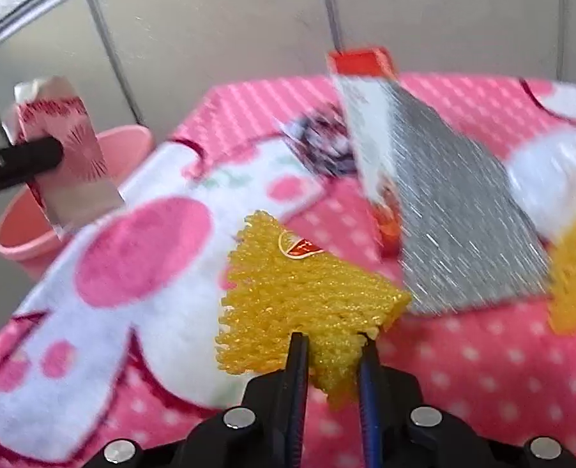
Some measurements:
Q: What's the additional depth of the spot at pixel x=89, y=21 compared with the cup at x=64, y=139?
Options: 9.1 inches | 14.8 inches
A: 14.8 inches
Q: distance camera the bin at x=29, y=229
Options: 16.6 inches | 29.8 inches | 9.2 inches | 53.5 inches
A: 16.6 inches
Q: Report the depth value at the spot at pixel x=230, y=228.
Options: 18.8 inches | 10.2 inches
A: 10.2 inches
